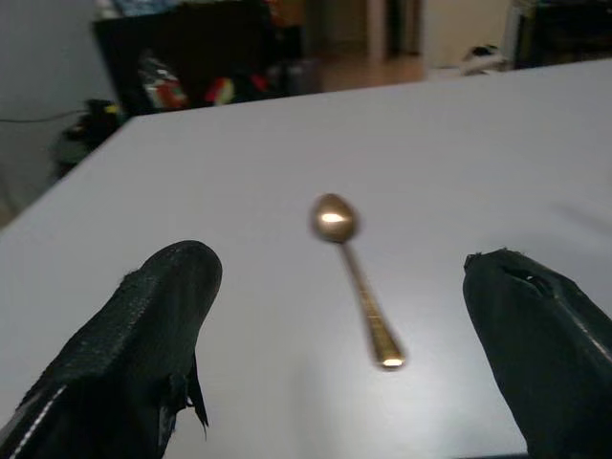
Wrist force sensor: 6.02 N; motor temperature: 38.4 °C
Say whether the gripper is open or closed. The gripper is open.
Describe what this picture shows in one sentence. A gold-coloured spoon lies on a pale table between two dark gripper fingers, with a blurry, cluttered room in the background.
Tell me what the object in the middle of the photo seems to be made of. It seems to be made of metal.
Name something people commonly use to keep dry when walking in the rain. An umbrella
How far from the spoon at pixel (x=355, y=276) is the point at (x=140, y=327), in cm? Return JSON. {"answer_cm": 22.8}
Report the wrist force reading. 6.02 N
